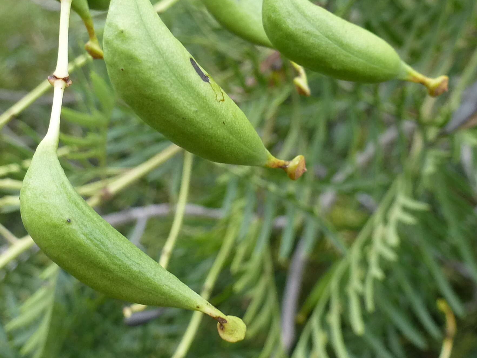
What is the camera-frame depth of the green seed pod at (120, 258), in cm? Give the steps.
Edges: (35, 151), (241, 340)
Real size across the line of sight ≈ 3.1 cm
Size in the image = √((241 − 35)² + (340 − 151)²) = 280 px
Focal length ≈ 970 px
Distance = focal length × real size / size in the image = 970 × 3.1 / 280 = 10.7 cm
